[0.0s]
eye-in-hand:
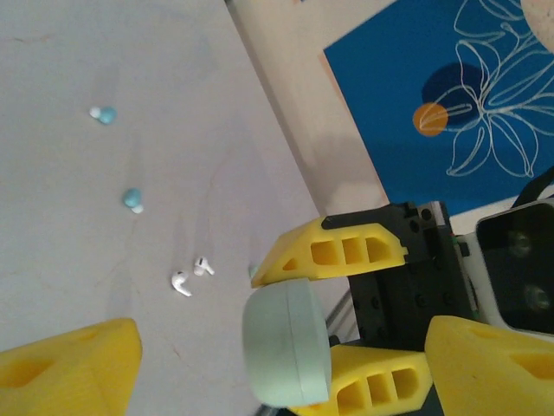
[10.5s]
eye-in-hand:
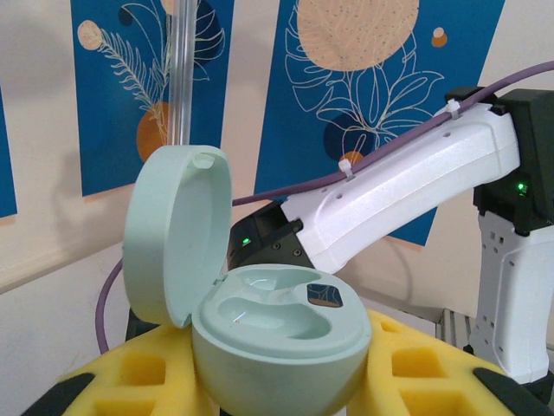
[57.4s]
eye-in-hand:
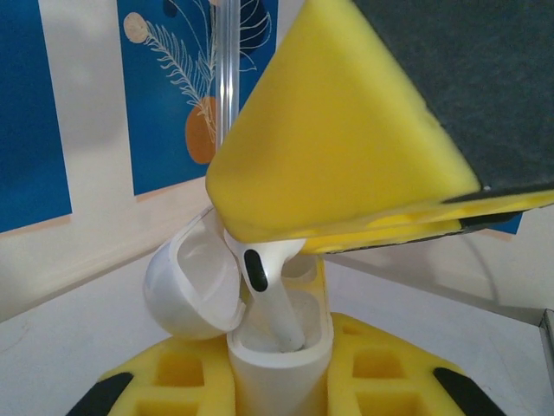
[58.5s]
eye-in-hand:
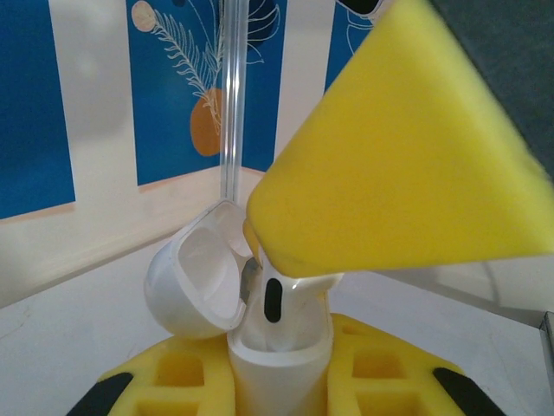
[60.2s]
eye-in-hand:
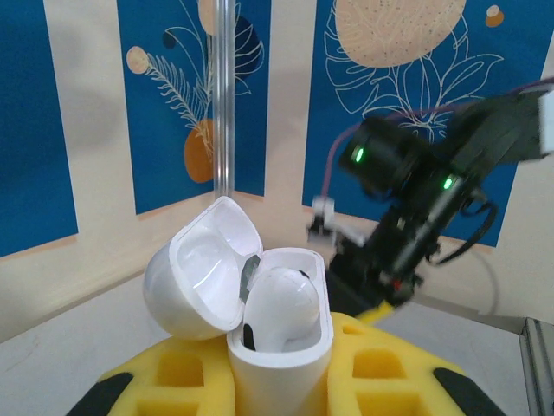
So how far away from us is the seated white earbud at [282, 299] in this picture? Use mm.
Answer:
67
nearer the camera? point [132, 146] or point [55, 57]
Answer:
point [55, 57]
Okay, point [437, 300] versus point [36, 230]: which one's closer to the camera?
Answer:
point [36, 230]
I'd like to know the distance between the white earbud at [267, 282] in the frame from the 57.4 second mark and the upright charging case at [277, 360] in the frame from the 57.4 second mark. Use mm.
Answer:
13
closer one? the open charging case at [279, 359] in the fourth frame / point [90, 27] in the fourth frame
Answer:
open charging case at [279, 359] in the fourth frame
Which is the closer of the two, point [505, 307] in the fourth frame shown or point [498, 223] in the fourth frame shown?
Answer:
point [498, 223] in the fourth frame shown
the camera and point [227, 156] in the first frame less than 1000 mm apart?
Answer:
yes
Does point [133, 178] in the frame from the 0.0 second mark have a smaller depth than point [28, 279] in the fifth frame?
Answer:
yes
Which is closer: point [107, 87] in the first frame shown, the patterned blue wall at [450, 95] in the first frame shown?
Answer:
point [107, 87] in the first frame shown
